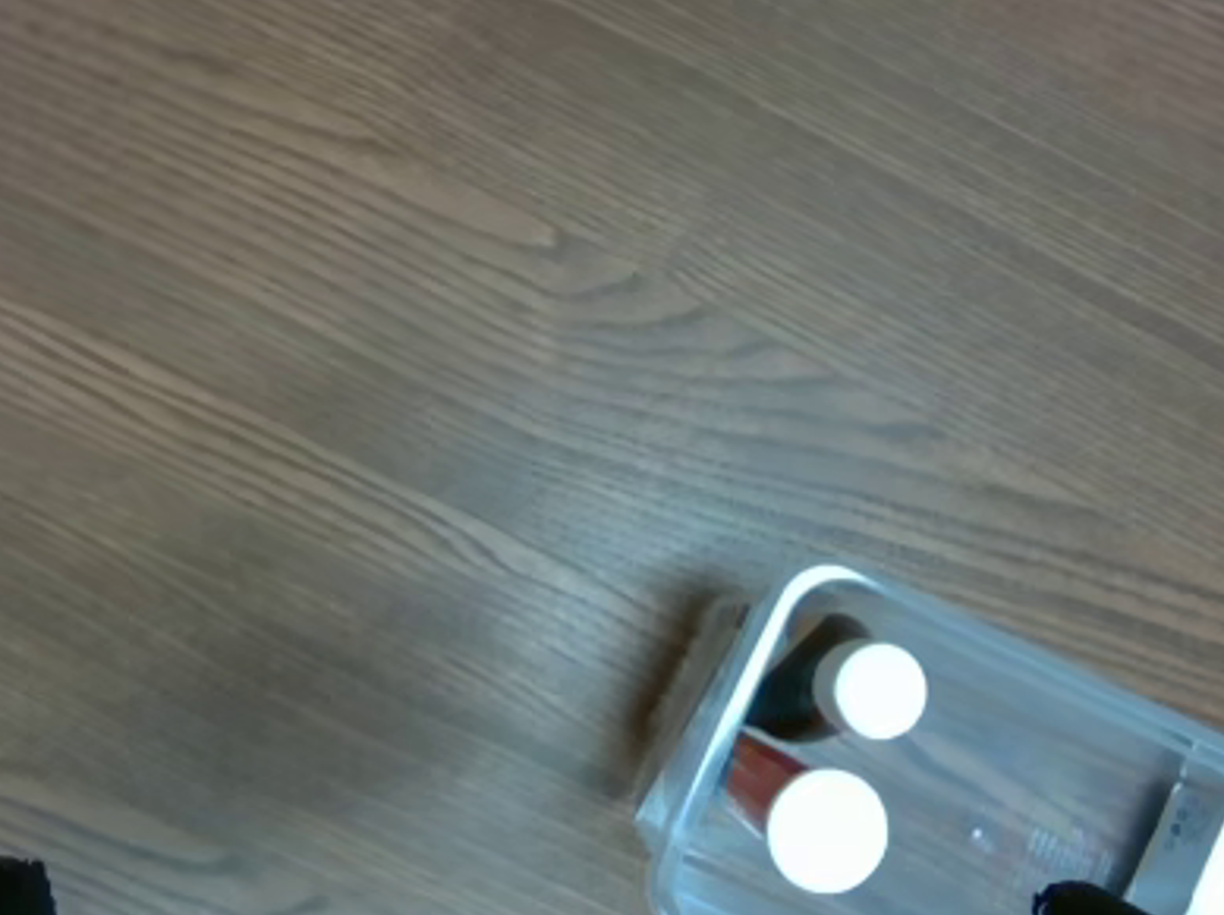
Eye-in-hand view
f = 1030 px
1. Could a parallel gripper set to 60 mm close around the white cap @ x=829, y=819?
yes
